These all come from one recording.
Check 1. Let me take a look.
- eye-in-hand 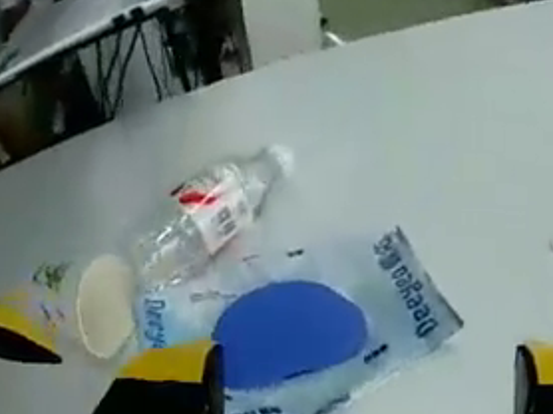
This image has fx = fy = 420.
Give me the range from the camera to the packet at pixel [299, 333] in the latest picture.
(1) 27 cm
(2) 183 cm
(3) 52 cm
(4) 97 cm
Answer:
1
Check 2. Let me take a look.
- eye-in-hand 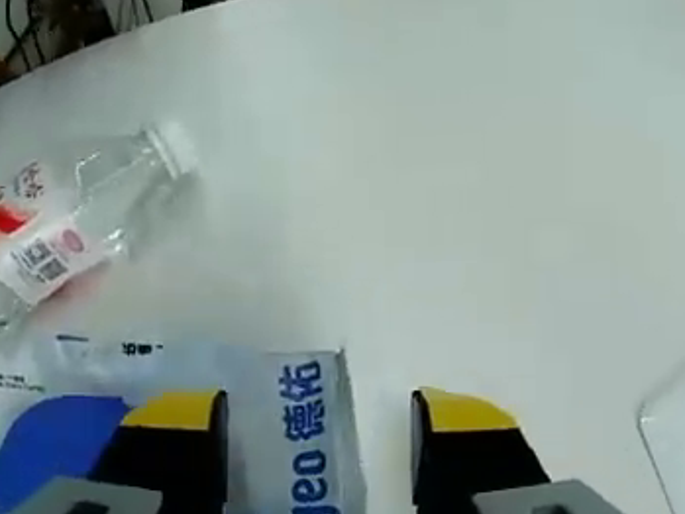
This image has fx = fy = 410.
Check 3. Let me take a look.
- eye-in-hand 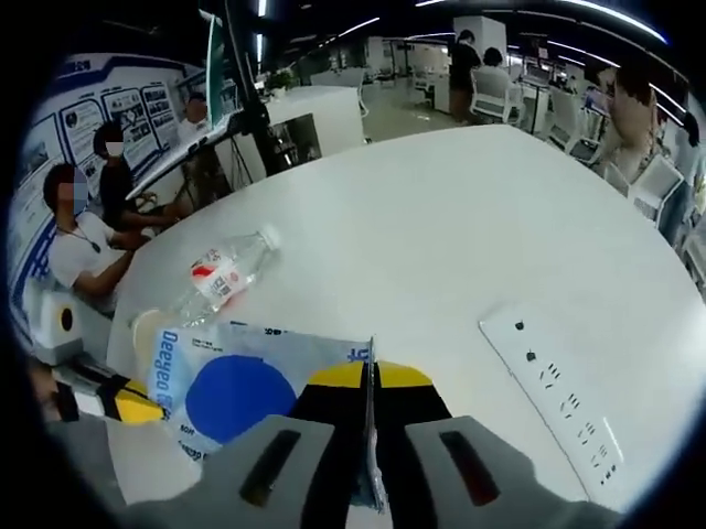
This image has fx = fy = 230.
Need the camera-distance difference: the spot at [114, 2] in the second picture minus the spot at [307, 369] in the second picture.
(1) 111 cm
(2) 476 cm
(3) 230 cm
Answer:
1
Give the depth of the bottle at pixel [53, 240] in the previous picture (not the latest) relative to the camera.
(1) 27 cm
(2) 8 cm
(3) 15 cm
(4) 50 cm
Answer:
3
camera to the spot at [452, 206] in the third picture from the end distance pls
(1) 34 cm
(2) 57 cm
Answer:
1
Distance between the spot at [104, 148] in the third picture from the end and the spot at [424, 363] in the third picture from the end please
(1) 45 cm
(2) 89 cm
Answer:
1
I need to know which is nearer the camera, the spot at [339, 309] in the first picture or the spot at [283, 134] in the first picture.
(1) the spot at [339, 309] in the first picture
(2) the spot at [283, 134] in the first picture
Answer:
1
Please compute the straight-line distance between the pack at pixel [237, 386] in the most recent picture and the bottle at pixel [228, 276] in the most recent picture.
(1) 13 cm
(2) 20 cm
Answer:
1
